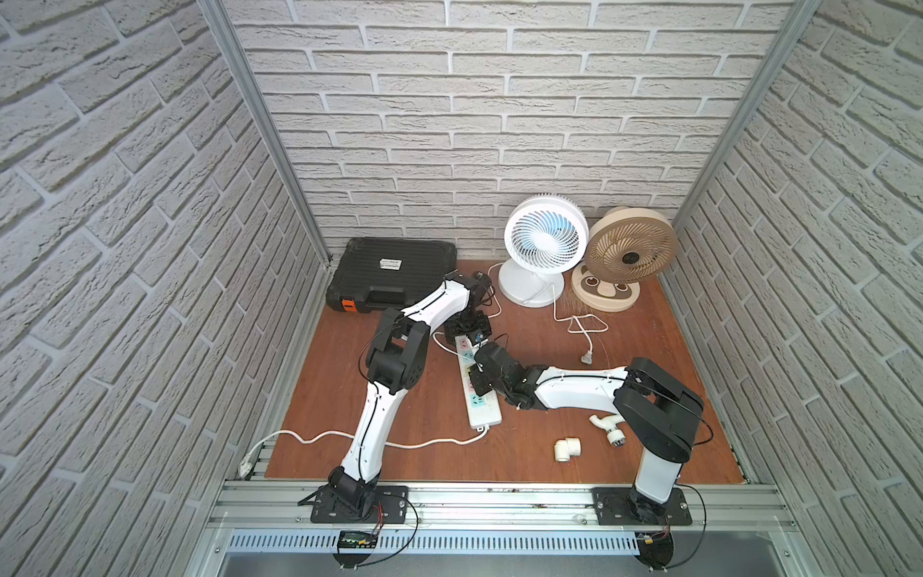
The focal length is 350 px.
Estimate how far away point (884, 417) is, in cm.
57.0
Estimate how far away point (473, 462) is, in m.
0.815
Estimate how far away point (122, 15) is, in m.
0.531
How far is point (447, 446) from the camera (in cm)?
84.1
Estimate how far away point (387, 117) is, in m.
0.890
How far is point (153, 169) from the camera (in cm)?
58.0
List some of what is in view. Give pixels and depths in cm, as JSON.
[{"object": "white desk fan", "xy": [546, 235], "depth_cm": 90.4}, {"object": "aluminium mounting rail", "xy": [440, 507], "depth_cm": 77.2}, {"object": "white pvc elbow fitting", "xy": [565, 448], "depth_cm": 80.9}, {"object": "black plastic tool case", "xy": [371, 275], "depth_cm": 109.9}, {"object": "white vent grille strip", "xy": [390, 543], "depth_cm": 71.8}, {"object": "beige bear desk fan", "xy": [628, 247], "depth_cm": 91.8}]
